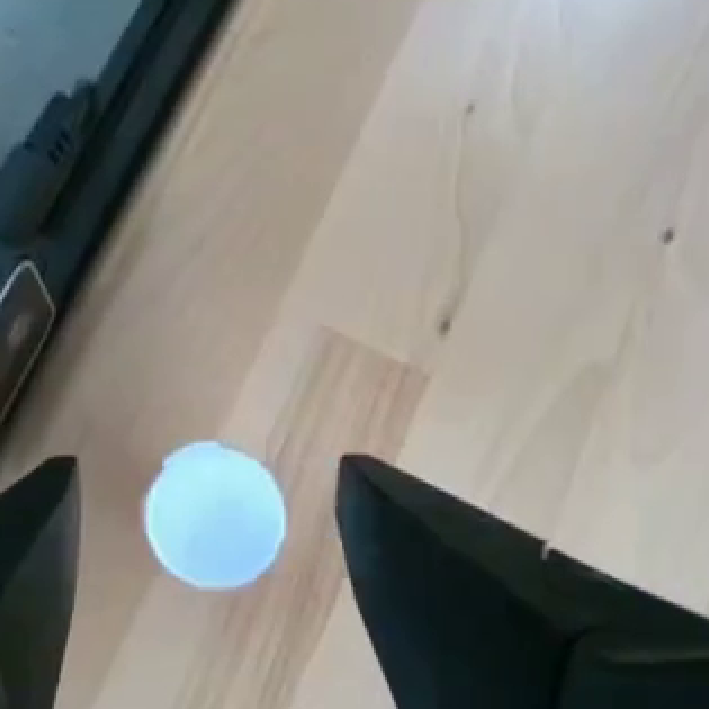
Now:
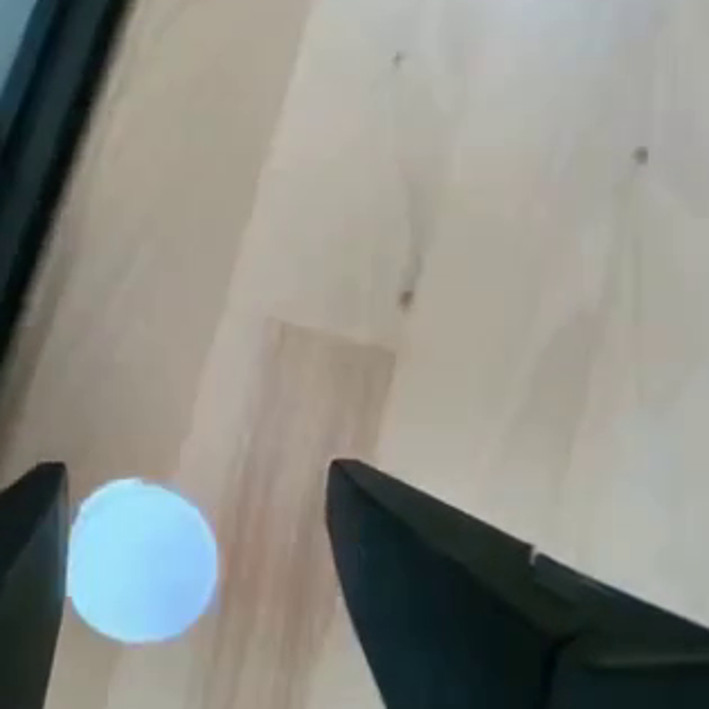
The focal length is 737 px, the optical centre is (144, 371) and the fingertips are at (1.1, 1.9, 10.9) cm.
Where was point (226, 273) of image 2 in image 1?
[286, 275]
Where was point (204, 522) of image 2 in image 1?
[271, 488]
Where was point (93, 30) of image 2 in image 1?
[196, 27]
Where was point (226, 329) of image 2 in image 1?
[279, 326]
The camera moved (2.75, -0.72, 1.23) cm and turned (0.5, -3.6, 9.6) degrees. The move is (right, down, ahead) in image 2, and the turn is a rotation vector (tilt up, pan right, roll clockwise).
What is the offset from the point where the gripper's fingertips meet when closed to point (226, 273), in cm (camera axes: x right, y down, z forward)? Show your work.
Match in image 1: (286, 275)
Lens distortion: small
Corrected for the turn = (286, 275) rotated by (-0.5, 3.6, -9.6) degrees = (316, 254)
Parallax in x = 316 - 226 = 90 px
Pixels from centre = 316 - 144 = 172 px
Depth = (focal length × move right - pixels from centre × move ahead) / parallax = (737 × 2.75 - 172 × 1.23) / 90 = (2026.75 - 211.56) / 90 = 1815.19 / 90 = 20.2 cm
Right of the camera = (x - centre x) × depth / focal length = (226 - 144) × 20.2 / 737 = 2.2 cm
Down from the camera = (y - centre y) × depth / focal length = (273 - 371) × 20.2 / 737 = -2.7 cm
From the fingertips = (right, down, depth) - fingertips = (2.2, -2.7, 20.2) - (1.1, 1.9, 10.9) = (1.1, -4.6, 9.3) cm
Between the fingers? no
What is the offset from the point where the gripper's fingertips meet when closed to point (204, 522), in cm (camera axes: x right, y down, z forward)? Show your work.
Match in image 1: (271, 488)
Lens distortion: small
Corrected for the turn = (271, 488) rotated by (-0.5, 3.6, -9.6) degrees = (338, 469)
Parallax in x = 338 - 204 = 134 px
Pixels from centre = 338 - 144 = 194 px
Depth = (focal length × move right - pixels from centre × move ahead) / parallax = (737 × 2.75 - 194 × 1.23) / 134 = (2026.75 - 238.62) / 134 = 1788.13 / 134 = 13.3 cm
Right of the camera = (x - centre x) × depth / focal length = (204 - 144) × 13.3 / 737 = 1.1 cm
Down from the camera = (y - centre y) × depth / focal length = (522 - 371) × 13.3 / 737 = 2.7 cm
From the fingertips = (right, down, depth) - fingertips = (1.1, 2.7, 13.3) - (1.1, 1.9, 10.9) = (0.0, 0.8, 2.4) cm
Between the fingers? no
